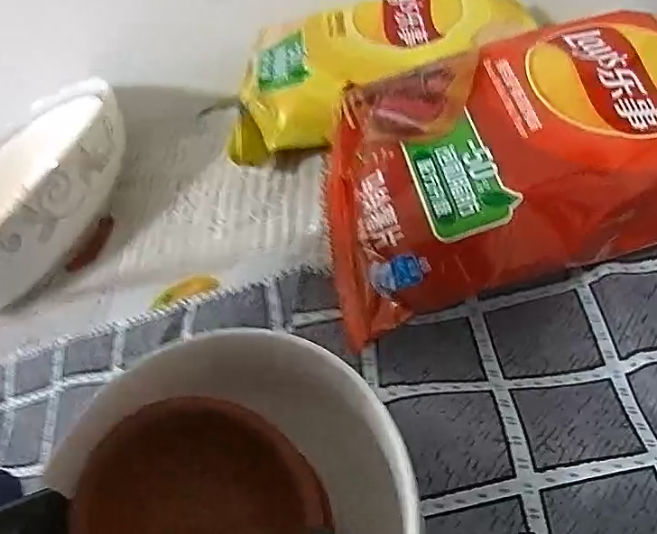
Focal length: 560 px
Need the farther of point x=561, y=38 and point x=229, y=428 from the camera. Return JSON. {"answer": "point x=561, y=38"}
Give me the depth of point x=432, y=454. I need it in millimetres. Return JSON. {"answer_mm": 164}
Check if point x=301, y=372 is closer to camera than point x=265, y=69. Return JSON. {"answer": true}
